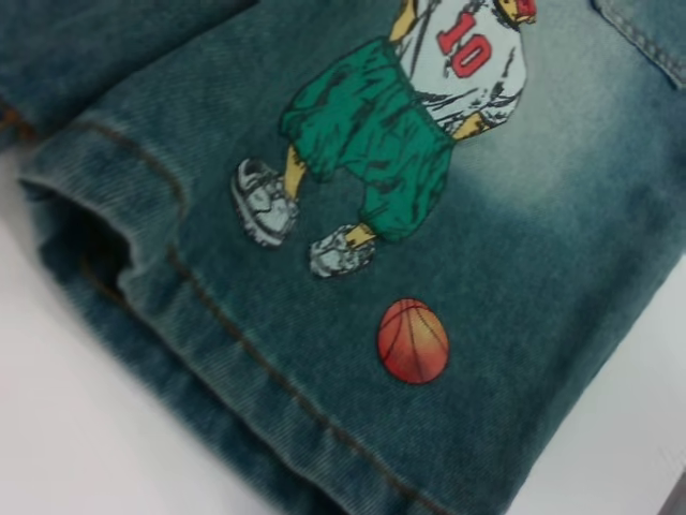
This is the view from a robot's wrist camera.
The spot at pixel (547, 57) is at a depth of 25.1 cm.
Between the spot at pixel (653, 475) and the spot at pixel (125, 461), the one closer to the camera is the spot at pixel (125, 461).
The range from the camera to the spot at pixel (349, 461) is 18.3 cm.
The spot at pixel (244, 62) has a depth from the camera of 15.1 cm.
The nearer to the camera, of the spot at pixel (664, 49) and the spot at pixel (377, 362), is the spot at pixel (377, 362).
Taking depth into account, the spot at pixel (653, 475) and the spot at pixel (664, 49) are 18.4 cm apart.
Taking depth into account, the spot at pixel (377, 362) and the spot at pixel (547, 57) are 13.9 cm apart.
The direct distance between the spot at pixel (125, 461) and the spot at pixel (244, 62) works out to 9.8 cm.
